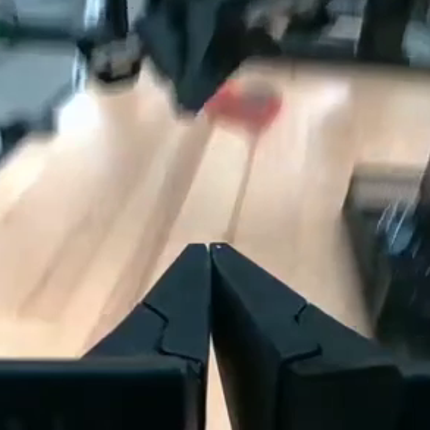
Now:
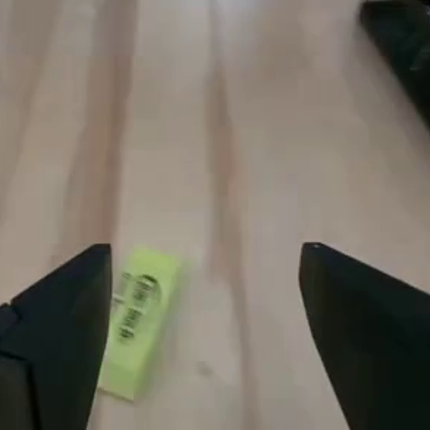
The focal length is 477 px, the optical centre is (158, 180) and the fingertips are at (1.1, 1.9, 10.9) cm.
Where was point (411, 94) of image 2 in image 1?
[360, 272]
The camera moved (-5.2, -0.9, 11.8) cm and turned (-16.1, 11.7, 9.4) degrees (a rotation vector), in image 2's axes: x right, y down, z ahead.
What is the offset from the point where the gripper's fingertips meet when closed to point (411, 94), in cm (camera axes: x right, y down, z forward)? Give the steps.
In image 1: (360, 272)
Lens distortion: small
With the camera's turn undone = (360, 272) rotated by (16.1, -11.7, -9.4) degrees = (253, 111)
Parallax in x = 253 - 411 = -158 px
Pixels from centre = 253 - 158 = 95 px
Depth = (focal length * move right - pixels from centre * move ahead) / parallax = (477 * (-5.2) - 95 * 11.8) / (-158) = (-2480.4 - 1121) / (-158) = -3601.4 / (-158) = 22.8 cm
Right of the camera = (x - centre x) * depth / focal length = (411 - 158) * 22.8 / 477 = 12.1 cm
Down from the camera = (y - centre y) * depth / focal length = (94 - 180) * 22.8 / 477 = -4.1 cm
From the fingertips = (right, down, depth) - fingertips = (12.1, -4.1, 22.8) - (1.1, 1.9, 10.9) = (11.0, -6.0, 11.9) cm
Between the fingers? no
